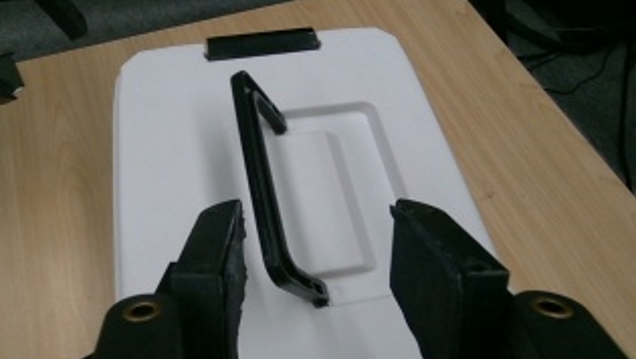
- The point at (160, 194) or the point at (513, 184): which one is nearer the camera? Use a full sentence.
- Weighing the point at (160, 194) against the point at (513, 184) for camera distance, the nearer is the point at (160, 194).
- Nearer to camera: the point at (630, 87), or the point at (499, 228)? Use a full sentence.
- Between the point at (630, 87) and the point at (499, 228), the one closer to the camera is the point at (499, 228).
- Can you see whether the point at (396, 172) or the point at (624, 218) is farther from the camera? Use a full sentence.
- As for the point at (396, 172) and the point at (624, 218), the farther away is the point at (624, 218).
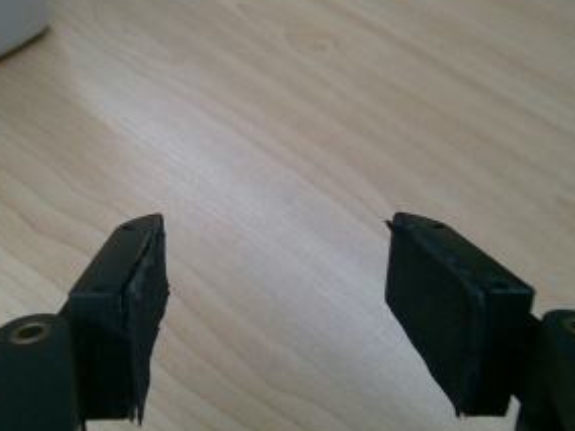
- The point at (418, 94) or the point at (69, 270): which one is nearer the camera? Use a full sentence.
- Weighing the point at (418, 94) against the point at (69, 270) for camera distance, the nearer is the point at (69, 270).
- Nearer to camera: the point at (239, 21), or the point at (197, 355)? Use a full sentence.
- Between the point at (239, 21) and the point at (197, 355), the one closer to the camera is the point at (197, 355).
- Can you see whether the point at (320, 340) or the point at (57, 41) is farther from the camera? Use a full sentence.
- As for the point at (320, 340) and the point at (57, 41), the farther away is the point at (57, 41).
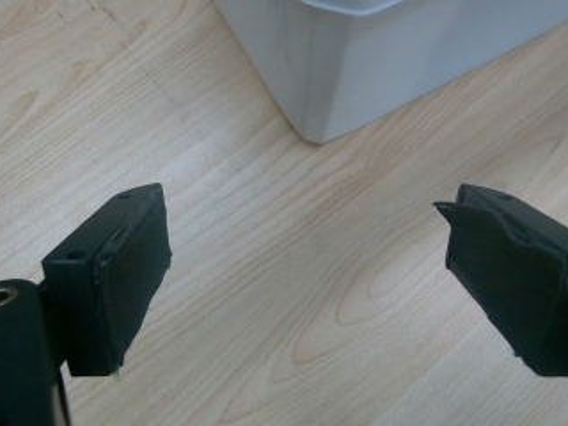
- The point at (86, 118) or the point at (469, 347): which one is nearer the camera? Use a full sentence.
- Weighing the point at (86, 118) against the point at (469, 347) for camera distance, the nearer is the point at (469, 347).
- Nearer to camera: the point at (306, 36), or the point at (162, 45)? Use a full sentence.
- Between the point at (306, 36) and the point at (162, 45), the one closer to the camera is the point at (306, 36).
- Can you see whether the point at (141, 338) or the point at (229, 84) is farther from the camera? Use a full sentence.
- As for the point at (141, 338) and the point at (229, 84), the farther away is the point at (229, 84).
